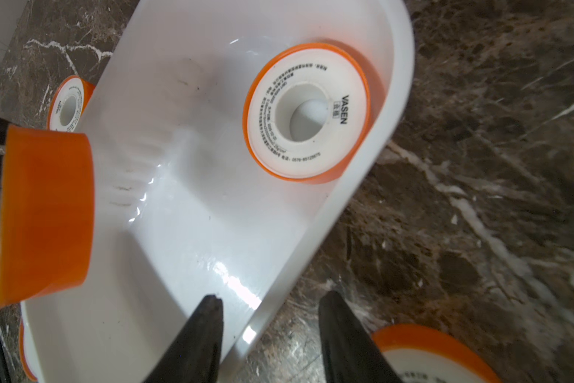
Sideways distance, fingertips to the spool near (307, 104) in meters? Use a full sentence.

The side-to-side move that centers the gripper on the spool near (307, 104) is 0.020 m to the right.

Advance the TCP 0.04 m along its approach direction: would it remain short of the spool near (307, 104)?

yes

vertical distance from gripper axis to the spool near (307, 104) (tool frame) in meters? Use a full sentence.

The up/down offset of the spool near (307, 104) from the tool axis, in the gripper frame, is 0.051 m up.

